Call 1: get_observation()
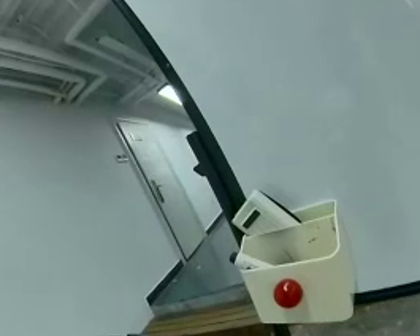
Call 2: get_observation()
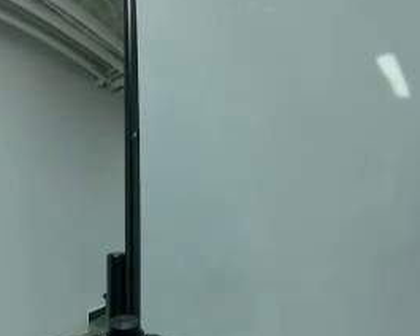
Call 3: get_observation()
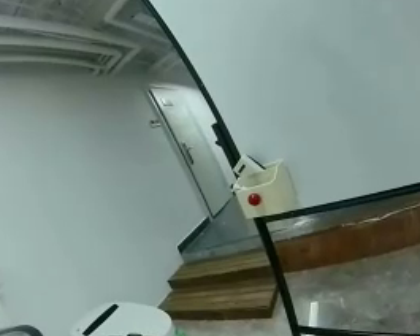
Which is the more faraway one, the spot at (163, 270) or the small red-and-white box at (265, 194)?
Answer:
The spot at (163, 270).
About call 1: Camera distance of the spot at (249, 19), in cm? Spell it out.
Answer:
Thirty-two centimetres.
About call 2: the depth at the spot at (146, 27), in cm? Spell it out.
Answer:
Twenty-four centimetres.
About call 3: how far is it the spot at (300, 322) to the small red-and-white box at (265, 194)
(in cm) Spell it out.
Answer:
One hundred fifteen centimetres.
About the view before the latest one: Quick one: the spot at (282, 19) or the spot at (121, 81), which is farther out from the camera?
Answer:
The spot at (121, 81).
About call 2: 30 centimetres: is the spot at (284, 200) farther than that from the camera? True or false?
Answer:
False.
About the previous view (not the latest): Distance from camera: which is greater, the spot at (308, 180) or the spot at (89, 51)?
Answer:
The spot at (89, 51).
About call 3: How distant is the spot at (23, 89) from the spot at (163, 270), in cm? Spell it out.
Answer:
Two hundred seven centimetres.
